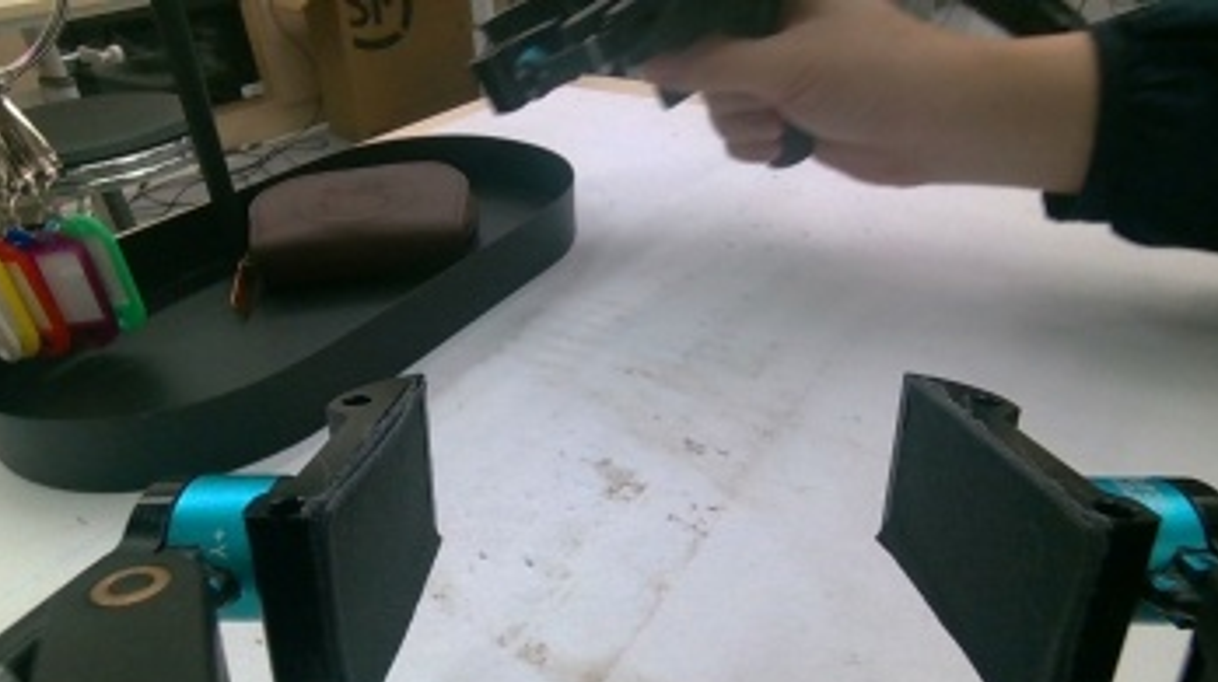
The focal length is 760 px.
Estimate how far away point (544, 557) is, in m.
0.224
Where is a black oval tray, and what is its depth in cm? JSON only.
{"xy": [71, 435], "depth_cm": 23.6}
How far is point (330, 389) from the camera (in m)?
0.273
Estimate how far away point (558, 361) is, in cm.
30.7
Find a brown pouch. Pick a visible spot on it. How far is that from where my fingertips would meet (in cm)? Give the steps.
Where the fingertips would meet: at (660, 469), depth: about 11.4 cm
Brown pouch: at (376, 222), depth: about 35.6 cm
Forward = object depth - fingertip depth = 35.6 - 11.4 = 24.2 cm
Right of the fingertips: about -11.2 cm
Down from the fingertips: about -10.0 cm
Straight-line distance = sqrt(forward^2 + right^2 + down^2) = sqrt(24.2^2 + (-11.2)^2 + (-10.0)^2) = 28.5 cm
